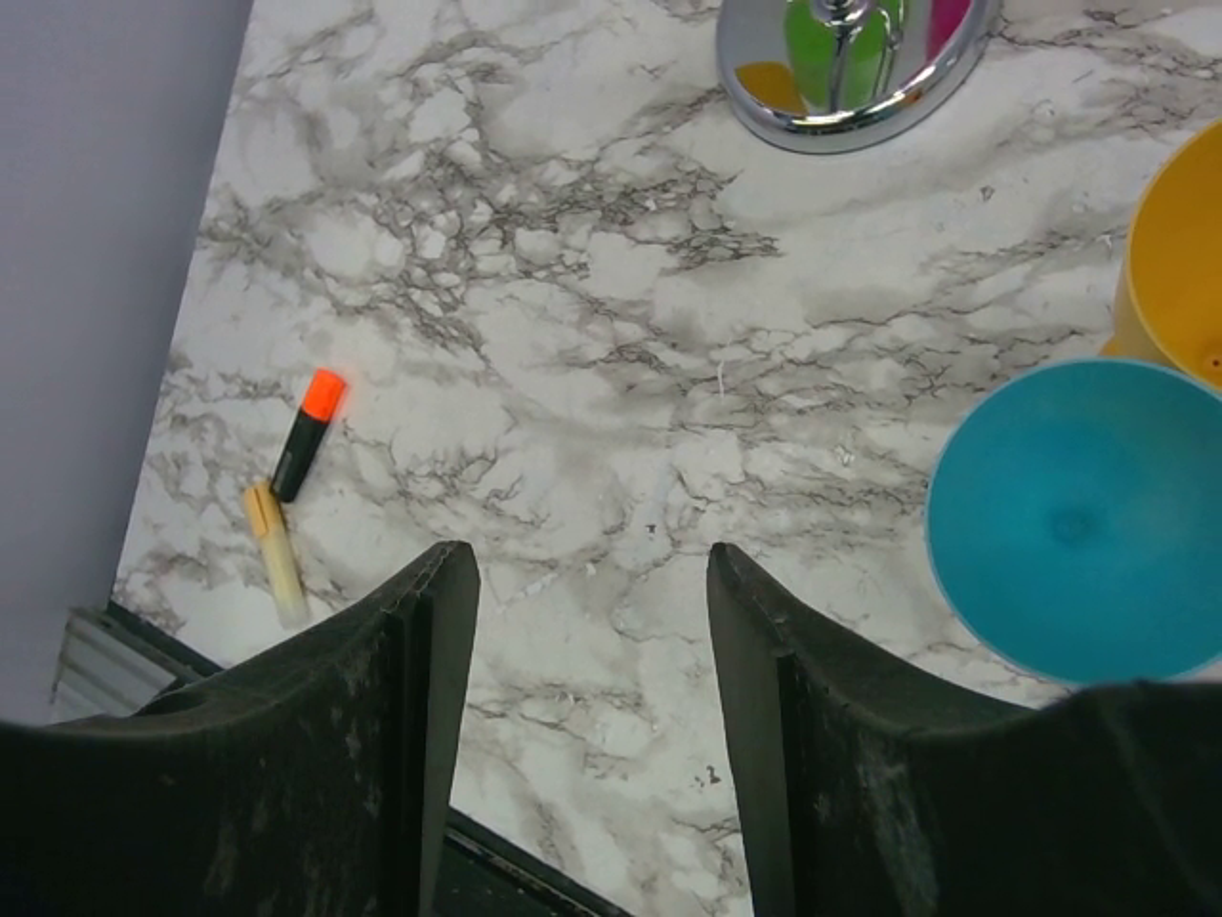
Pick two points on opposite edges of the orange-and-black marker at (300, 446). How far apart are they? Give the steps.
Real size: about 10.6 cm
Opposite edges: (277, 497), (334, 374)
Apparent size = sqrt((334 - 277)^2 + (497 - 374)^2) = 136 px
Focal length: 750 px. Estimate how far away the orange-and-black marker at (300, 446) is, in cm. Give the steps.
Distance = focal length * real size / apparent size = 750 * 10.6 / 136 = 58.5 cm
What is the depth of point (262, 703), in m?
0.072
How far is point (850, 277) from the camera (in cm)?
39.2
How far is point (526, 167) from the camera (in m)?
0.503
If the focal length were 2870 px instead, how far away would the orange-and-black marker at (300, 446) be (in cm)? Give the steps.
Distance = focal length * real size / apparent size = 2870 * 10.6 / 136 = 223.7 cm
